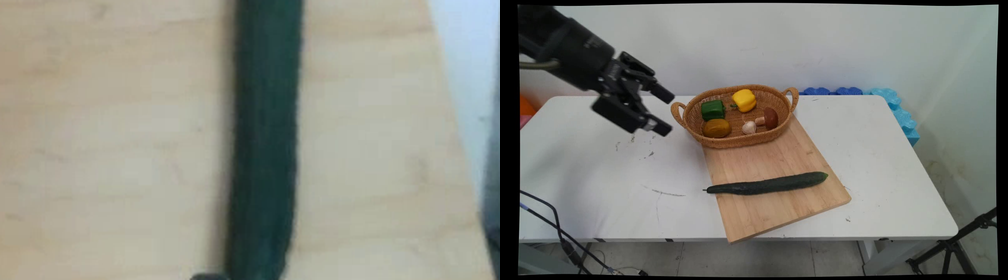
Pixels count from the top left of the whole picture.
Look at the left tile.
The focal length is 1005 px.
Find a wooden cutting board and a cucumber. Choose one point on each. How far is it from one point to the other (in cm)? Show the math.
Wooden cutting board: at (102, 117), depth ≈ 55.4 cm
Cucumber: at (264, 87), depth ≈ 53.0 cm
Offset across the image ≈ 9.0 cm
Depth offset = 55.4 - 53.0 = 2.4 cm
Total distance = sqrt(offset across the image^2 + depth offset^2) = sqrt(9.0^2 + 2.4^2) = 9.3 cm
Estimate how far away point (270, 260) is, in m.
0.51
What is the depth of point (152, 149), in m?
0.55
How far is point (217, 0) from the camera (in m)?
0.59
